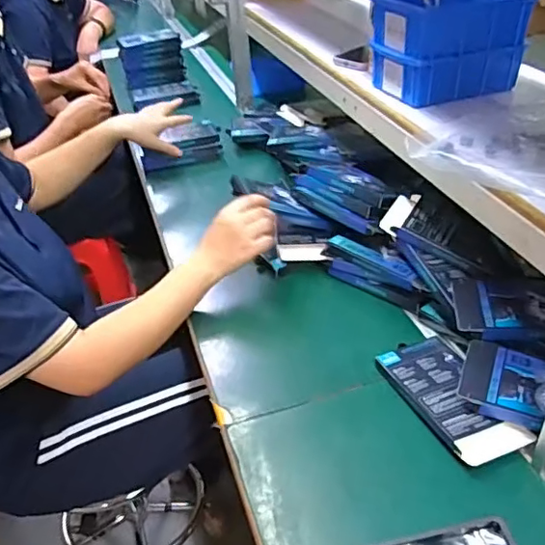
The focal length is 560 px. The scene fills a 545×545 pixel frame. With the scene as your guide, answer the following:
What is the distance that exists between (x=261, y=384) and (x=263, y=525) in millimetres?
198

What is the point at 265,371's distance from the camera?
71.2cm

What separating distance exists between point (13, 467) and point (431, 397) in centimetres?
64.2

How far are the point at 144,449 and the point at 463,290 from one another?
579mm

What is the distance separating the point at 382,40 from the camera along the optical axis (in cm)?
81.9

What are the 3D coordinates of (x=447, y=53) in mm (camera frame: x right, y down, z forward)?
(233, -280, 762)

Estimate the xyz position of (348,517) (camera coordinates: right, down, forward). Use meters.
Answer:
(0.076, 0.243, 0.522)

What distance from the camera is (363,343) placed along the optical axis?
726 mm

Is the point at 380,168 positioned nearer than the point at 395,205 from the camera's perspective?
No

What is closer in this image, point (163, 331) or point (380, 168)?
point (163, 331)

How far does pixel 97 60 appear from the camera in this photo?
1961 millimetres

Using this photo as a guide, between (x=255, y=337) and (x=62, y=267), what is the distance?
330mm

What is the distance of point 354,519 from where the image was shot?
52.0 cm

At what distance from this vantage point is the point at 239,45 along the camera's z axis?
1407 mm

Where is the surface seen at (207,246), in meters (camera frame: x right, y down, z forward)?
(-0.086, -0.030, 0.802)

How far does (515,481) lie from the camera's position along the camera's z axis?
54.3cm

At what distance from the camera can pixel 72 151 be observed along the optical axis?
1.106 metres

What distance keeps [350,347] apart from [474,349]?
159mm

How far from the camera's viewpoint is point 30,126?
1.375m

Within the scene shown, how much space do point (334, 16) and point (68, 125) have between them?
740mm
